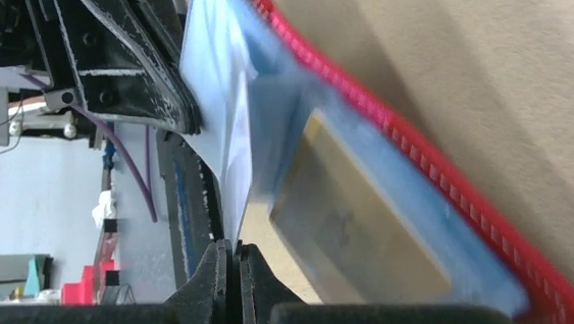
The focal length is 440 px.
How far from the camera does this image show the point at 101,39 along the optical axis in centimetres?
20.9

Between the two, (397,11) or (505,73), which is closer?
(505,73)

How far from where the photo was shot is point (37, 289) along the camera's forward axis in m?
2.479

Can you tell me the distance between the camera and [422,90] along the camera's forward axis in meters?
0.164

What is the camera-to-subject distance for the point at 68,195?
9.411 feet

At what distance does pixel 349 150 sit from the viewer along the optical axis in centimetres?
14.9

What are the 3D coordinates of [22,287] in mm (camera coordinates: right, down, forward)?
(-1614, 773, 2555)

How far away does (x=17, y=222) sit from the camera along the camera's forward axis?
8.736 ft

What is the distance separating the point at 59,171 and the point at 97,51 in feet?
10.127

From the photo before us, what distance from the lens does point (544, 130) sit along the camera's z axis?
0.410ft

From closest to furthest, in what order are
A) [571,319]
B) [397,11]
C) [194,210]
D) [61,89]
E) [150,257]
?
1. [571,319]
2. [397,11]
3. [61,89]
4. [194,210]
5. [150,257]

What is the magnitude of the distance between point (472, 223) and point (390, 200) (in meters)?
0.024

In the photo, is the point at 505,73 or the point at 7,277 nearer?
the point at 505,73

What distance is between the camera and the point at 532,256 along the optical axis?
4.91 inches

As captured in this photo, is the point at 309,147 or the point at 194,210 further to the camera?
the point at 194,210

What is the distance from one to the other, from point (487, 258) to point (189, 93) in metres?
0.120

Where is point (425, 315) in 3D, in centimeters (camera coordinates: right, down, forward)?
(1.1, 1.2, 3.7)

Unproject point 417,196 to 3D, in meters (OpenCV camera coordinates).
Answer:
(0.039, 0.010, 0.139)

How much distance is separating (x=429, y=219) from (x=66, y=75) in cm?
19.2

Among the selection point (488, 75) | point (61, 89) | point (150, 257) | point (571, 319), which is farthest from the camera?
point (150, 257)

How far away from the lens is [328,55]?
0.218 meters

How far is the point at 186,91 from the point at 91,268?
102.2 centimetres

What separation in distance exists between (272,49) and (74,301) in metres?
1.068
